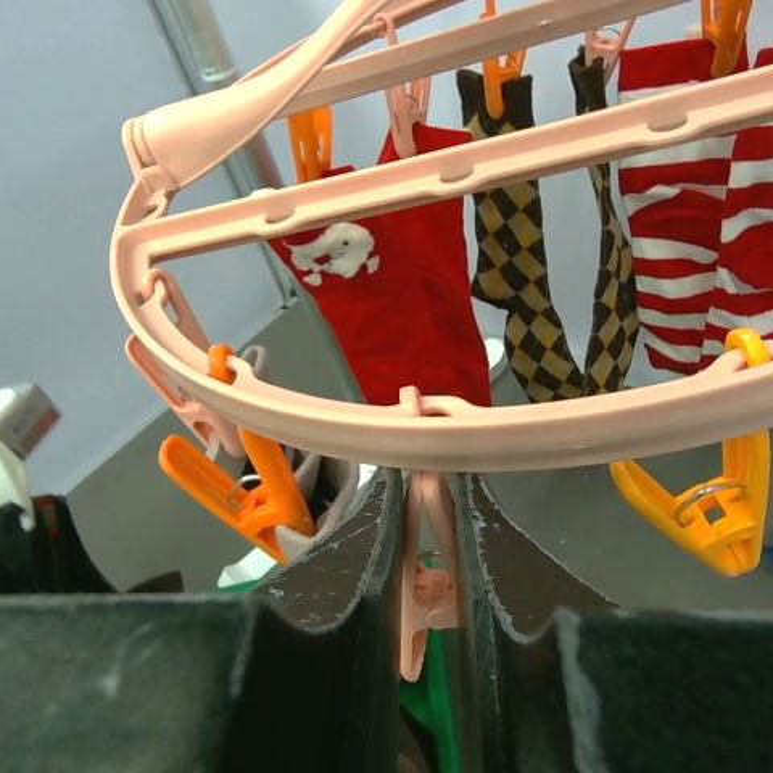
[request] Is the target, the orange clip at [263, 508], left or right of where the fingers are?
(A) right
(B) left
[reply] (B) left
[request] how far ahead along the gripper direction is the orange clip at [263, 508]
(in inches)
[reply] 0.6 inches
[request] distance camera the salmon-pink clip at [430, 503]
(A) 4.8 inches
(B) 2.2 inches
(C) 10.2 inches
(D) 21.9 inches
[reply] (A) 4.8 inches
